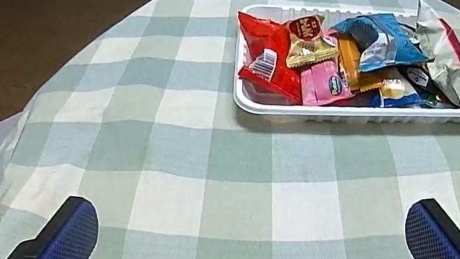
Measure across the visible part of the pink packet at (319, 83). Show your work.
True size ≈ 4.9 cm
Opposite edges: (301, 89), (344, 77)
Size in the image = √((344 - 301)² + (89 - 77)²) = 45 px
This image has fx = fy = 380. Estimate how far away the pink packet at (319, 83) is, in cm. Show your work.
Distance from the camera = focal length · true size / size in the image = 380 · 4.9 / 45 = 41.4 cm
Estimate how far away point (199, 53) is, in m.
0.493
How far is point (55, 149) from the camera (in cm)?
35.6
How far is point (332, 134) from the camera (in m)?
0.384
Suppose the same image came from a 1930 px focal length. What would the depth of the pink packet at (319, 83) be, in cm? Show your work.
Distance from the camera = focal length · true size / size in the image = 1930 · 4.9 / 45 = 210.2 cm
